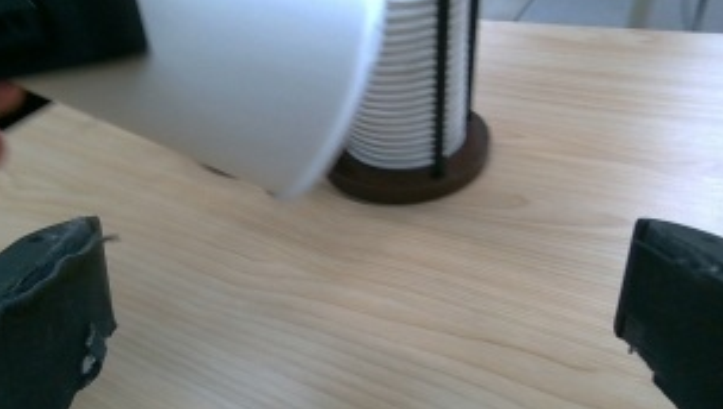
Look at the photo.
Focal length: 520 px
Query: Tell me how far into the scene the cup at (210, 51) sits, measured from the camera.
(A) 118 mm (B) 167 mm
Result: A
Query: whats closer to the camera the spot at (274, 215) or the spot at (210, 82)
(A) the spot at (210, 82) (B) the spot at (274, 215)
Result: A
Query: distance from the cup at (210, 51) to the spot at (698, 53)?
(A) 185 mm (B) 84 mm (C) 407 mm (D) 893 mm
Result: C
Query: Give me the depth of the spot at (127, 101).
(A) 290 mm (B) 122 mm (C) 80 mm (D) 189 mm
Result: B
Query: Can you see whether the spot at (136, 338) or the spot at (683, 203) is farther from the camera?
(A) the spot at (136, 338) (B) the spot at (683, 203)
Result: B
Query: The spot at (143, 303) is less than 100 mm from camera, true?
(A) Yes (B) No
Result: B
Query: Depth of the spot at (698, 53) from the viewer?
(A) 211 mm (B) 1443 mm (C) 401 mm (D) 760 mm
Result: C
